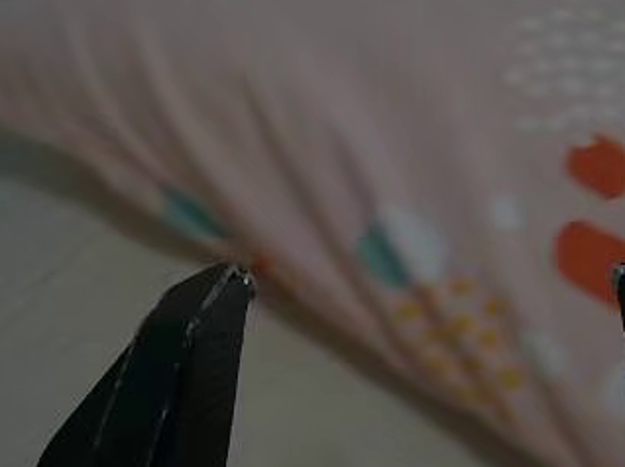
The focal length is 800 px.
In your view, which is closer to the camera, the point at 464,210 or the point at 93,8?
the point at 464,210

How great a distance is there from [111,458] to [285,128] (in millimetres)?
262

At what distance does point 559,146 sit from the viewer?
28.8cm

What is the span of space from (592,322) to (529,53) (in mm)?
106

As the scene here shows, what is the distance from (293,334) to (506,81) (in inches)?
7.08

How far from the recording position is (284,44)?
1.092 ft

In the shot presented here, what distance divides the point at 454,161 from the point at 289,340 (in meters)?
0.157

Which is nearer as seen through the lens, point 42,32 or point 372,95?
point 372,95

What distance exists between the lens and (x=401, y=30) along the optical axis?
32.0cm

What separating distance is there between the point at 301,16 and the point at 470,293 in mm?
135

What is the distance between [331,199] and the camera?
12.67 inches

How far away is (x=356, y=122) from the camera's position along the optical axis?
12.45 inches

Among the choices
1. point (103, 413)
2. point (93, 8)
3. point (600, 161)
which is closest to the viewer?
point (103, 413)

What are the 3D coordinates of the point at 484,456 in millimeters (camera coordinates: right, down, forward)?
(78, 101, 365)

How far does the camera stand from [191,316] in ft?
0.286

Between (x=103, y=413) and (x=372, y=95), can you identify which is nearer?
(x=103, y=413)

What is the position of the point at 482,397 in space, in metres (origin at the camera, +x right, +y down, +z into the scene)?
(0.065, 0.062, 0.304)

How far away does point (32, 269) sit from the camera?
496 millimetres

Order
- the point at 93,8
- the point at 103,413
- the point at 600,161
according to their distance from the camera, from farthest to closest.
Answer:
the point at 93,8 > the point at 600,161 > the point at 103,413

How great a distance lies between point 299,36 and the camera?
1.088 feet

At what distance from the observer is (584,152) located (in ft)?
0.935

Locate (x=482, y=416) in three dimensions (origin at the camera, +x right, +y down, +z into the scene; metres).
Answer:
(0.067, 0.072, 0.315)

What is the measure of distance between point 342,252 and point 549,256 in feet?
0.275
